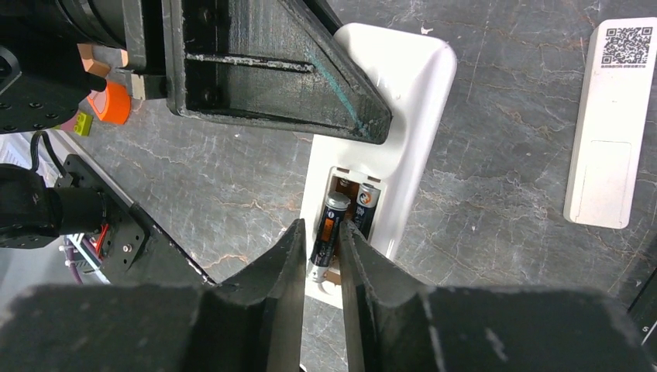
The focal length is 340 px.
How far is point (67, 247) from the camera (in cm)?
50.1
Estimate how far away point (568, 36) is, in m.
0.27
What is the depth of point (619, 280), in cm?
25.1
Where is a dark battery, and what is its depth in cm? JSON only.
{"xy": [336, 203], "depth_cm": 14.4}
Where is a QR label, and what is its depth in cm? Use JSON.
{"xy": [628, 39], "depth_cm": 23.4}
